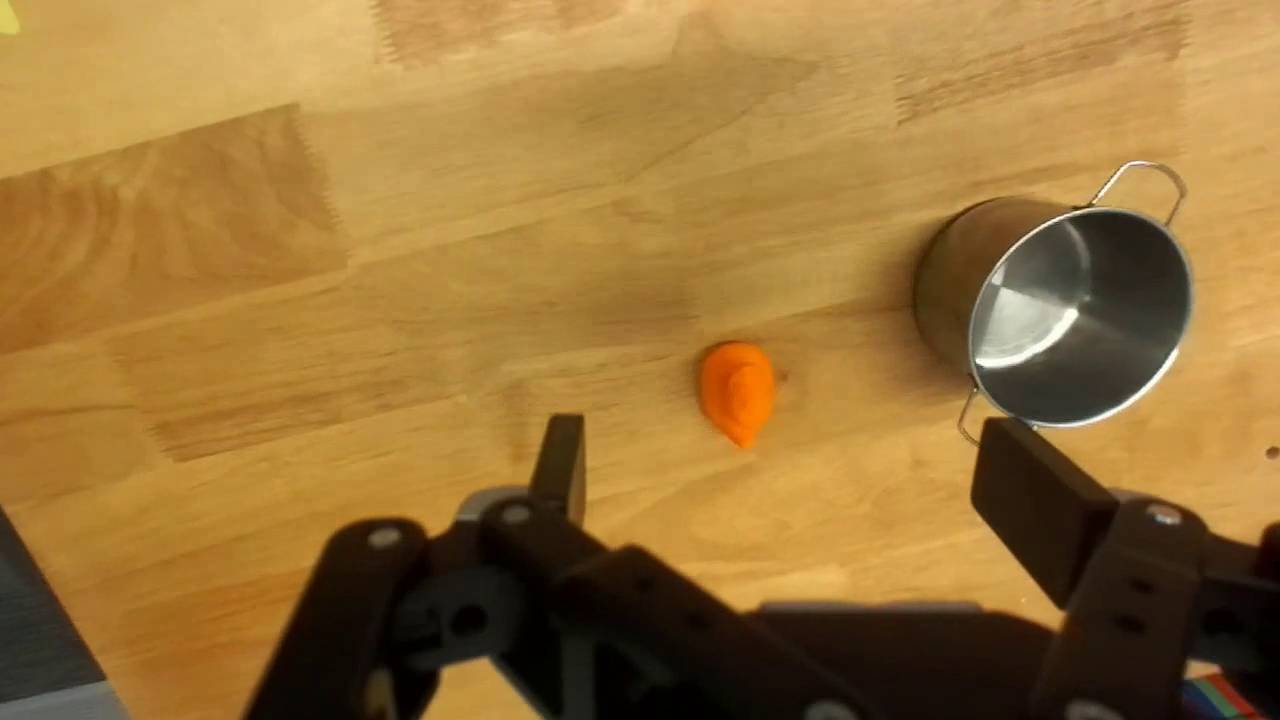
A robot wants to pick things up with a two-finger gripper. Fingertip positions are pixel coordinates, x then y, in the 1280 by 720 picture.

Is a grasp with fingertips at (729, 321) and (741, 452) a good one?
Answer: Yes

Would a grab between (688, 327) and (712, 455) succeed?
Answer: No

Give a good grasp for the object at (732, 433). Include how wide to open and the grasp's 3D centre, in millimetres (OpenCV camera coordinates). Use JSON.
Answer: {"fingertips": [[682, 361], [780, 405]], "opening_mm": 57, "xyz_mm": [45, 10, 376]}

